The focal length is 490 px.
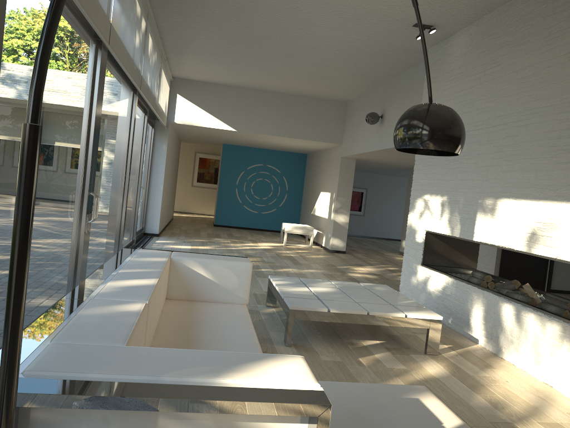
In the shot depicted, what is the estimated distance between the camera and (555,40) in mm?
3743

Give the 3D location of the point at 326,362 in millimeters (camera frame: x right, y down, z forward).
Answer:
(287, 1072, 3420)

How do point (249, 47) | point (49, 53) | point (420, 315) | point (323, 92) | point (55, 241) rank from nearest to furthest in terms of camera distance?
point (49, 53) → point (55, 241) → point (420, 315) → point (249, 47) → point (323, 92)

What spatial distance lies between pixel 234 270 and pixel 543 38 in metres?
3.01

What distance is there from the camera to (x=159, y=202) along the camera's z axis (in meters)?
9.46

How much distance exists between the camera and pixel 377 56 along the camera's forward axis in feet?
21.5

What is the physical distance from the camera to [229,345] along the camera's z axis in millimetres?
2405

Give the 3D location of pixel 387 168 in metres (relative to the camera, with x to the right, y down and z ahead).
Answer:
(2.44, -0.94, 11.77)

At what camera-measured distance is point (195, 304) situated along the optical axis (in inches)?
123

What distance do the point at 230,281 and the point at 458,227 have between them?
2647 mm

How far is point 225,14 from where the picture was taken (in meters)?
5.56

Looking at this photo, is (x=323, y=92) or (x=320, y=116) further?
(x=320, y=116)

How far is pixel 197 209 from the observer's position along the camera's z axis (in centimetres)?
1675

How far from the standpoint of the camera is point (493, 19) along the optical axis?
182 inches

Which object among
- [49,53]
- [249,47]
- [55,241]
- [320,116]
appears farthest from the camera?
[320,116]

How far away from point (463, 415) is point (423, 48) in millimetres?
2059

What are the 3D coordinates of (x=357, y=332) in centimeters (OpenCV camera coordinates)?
(63, 108, 428)

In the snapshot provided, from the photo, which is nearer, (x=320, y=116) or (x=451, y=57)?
(x=451, y=57)

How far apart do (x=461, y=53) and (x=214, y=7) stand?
2694 mm

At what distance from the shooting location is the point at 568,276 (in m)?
7.91

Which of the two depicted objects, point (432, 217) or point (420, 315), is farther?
point (432, 217)

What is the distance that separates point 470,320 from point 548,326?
39.3 inches

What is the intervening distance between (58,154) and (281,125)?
7022mm
